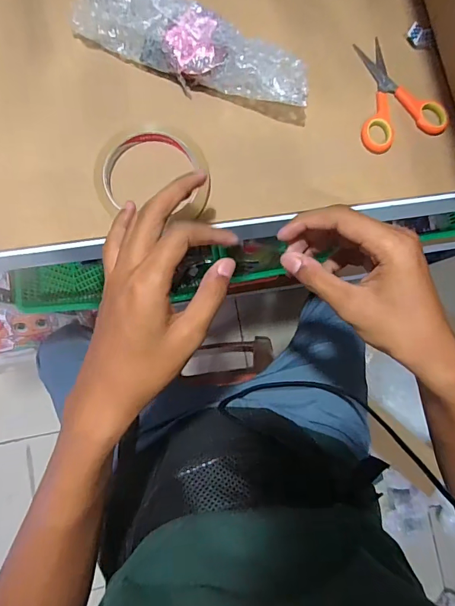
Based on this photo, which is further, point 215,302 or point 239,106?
point 239,106

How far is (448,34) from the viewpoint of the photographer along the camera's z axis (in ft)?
1.162

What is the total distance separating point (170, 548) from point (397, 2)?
21.30 inches

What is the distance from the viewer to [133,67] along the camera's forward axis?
1.177ft

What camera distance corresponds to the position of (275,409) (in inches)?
20.37

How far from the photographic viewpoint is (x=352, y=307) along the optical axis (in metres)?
0.261

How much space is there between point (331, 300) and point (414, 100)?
0.236 meters

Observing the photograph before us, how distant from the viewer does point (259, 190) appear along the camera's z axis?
0.360 metres

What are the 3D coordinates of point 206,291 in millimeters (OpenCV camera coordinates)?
(-14, -8, 262)

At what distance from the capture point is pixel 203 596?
0.281 m

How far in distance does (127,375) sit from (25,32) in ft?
1.088

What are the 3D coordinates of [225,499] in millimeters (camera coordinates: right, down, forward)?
(-2, 181, 363)

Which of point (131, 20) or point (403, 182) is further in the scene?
point (403, 182)

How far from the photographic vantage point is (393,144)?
36.3cm

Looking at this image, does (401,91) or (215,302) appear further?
(401,91)

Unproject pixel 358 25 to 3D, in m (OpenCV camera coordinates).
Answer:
(0.128, -0.270, 0.374)

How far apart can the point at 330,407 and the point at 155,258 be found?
386mm

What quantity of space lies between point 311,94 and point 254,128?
0.216ft

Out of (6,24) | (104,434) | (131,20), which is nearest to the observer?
(104,434)

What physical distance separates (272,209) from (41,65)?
24.9 centimetres

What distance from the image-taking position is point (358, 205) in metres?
0.365

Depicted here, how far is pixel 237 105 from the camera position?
35.9cm

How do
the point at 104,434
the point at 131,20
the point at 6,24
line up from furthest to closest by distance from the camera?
the point at 6,24
the point at 131,20
the point at 104,434
